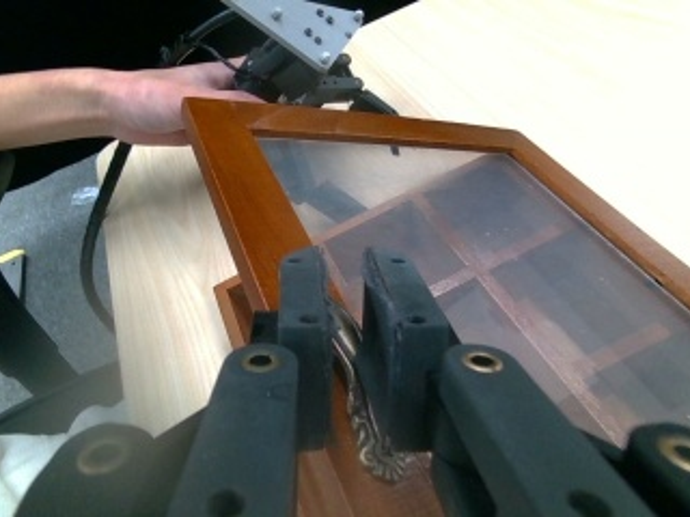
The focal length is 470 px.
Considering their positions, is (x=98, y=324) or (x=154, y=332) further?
(x=98, y=324)

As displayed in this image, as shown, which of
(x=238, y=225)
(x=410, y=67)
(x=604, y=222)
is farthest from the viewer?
(x=410, y=67)

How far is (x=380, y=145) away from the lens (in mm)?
258

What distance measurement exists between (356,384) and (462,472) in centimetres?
3.4

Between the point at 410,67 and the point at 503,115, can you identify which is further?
the point at 410,67

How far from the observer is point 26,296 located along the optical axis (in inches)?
49.72

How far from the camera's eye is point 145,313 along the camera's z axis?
32.8 cm

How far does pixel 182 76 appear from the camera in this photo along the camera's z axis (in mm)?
315

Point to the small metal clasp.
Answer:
(348, 356)

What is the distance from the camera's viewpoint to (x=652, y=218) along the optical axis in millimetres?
301

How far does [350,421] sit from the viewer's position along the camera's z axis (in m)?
0.101

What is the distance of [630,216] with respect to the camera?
0.998 ft

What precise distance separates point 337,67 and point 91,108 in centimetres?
18.3

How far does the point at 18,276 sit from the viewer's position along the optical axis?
1.298 meters

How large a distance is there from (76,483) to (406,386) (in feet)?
0.170

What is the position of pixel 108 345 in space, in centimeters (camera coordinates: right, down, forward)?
(-58.7, 21.7, 111.3)

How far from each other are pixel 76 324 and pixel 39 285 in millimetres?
229

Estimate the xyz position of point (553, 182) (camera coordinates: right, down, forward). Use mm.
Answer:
(116, -43, 274)
